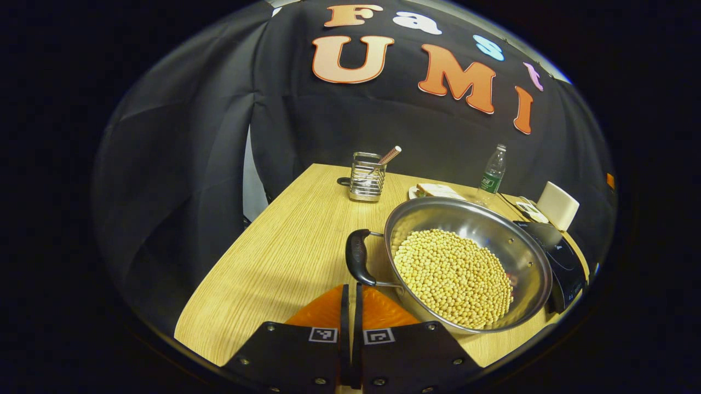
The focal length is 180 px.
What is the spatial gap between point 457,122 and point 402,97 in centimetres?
23.3

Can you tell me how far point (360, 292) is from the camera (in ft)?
0.412

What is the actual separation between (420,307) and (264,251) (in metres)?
0.207

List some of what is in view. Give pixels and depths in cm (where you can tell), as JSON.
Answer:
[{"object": "round stainless-steel pot", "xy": [482, 257], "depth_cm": 21.0}, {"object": "round steel pot", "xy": [526, 257]}, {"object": "woodgrain table", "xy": [274, 262], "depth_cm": 19.9}]

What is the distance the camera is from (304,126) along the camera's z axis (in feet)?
1.997

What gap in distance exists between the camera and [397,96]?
1.615 ft

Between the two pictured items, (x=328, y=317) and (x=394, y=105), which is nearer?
(x=328, y=317)

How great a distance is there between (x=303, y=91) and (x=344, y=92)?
0.162 metres

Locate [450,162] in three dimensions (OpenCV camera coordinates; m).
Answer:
(0.399, -0.165, 0.596)

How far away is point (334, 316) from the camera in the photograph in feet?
0.294

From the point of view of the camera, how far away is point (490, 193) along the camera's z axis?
0.397 m

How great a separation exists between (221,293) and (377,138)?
25.65 inches

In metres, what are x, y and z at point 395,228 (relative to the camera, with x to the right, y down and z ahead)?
(0.061, 0.046, 0.227)

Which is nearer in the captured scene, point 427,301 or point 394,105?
point 427,301

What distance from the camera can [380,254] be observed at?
0.237 m

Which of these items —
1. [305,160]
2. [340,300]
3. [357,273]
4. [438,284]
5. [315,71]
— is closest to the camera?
[340,300]

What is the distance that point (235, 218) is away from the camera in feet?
1.864

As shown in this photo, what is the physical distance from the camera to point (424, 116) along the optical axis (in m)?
0.518
